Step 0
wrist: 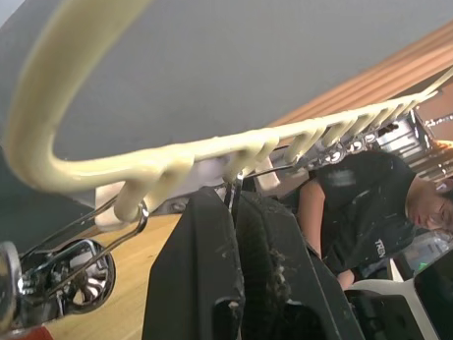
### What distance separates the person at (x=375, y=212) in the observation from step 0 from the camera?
47 in or so.

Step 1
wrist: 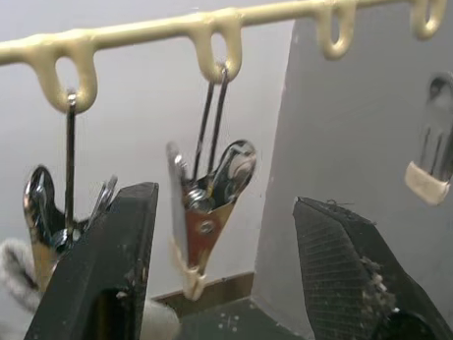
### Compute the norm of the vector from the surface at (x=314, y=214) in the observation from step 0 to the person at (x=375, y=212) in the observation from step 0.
Close to 7 in.

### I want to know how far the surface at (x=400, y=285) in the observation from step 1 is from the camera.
Maybe 3 in.

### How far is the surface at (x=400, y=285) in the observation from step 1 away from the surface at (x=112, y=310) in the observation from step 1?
I get 2 in.

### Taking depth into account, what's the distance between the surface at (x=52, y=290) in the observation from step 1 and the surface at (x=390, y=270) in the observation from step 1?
Around 2 in.

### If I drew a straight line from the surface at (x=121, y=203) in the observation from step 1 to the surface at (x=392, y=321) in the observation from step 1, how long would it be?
It comes to 2 in.

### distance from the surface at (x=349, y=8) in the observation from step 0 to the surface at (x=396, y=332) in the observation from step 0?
Around 25 in.

